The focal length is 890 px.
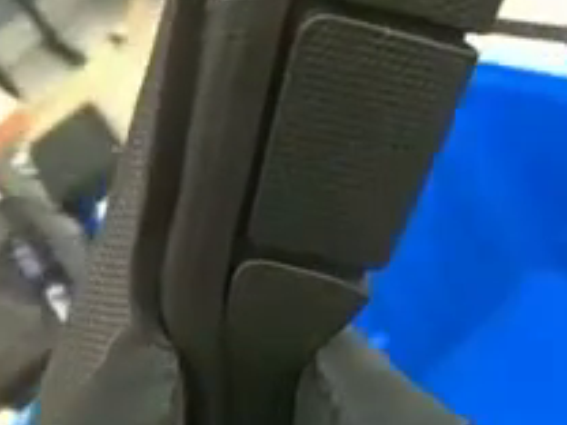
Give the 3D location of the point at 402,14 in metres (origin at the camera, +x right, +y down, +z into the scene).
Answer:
(0.011, -0.019, 0.086)

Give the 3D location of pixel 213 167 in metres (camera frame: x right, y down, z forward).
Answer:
(-0.007, -0.005, 0.089)

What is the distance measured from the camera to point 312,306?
96 millimetres

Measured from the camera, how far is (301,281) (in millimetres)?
95

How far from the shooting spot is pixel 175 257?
0.306ft

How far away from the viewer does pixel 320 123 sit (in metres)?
0.09

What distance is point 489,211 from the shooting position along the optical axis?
68.9cm

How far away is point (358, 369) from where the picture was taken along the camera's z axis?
0.09 metres

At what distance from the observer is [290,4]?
3.34 inches

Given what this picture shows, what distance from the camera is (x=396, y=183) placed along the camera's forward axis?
0.09 m

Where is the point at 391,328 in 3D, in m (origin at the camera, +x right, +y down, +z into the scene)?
(0.075, 0.084, 0.660)

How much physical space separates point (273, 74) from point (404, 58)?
0.01 m

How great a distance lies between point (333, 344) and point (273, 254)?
0.040ft

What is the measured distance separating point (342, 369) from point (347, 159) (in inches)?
0.83

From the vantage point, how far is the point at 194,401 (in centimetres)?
9.8
